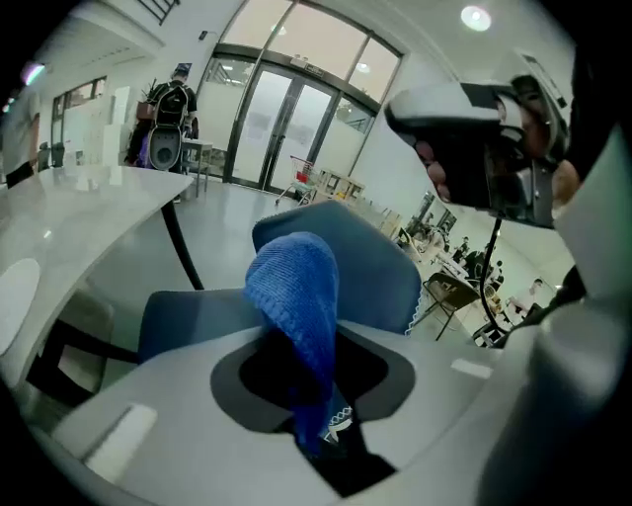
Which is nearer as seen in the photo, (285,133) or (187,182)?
(187,182)

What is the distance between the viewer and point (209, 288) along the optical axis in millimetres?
937

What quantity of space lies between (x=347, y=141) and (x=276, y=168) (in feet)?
5.500

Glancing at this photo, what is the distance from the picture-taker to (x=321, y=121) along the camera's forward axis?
2.475m

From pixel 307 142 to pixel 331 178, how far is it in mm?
1624

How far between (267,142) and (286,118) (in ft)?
2.072

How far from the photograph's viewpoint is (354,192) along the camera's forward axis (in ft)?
6.549

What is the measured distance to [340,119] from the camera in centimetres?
252.2

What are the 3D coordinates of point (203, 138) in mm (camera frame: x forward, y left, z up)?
(2095, 2136, 2198)

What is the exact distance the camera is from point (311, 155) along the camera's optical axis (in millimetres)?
2865

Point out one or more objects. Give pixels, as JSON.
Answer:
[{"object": "blue knitted cloth", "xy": [296, 296]}]

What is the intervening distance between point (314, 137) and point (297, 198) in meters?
1.370

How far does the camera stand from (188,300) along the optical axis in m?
0.384

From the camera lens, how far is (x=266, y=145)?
100.43 inches

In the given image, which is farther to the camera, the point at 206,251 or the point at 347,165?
the point at 347,165

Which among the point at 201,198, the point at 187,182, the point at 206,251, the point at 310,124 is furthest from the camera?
the point at 310,124

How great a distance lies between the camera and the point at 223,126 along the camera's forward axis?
2096 millimetres

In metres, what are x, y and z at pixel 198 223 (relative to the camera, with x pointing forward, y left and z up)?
(1.417, 1.281, 0.304)
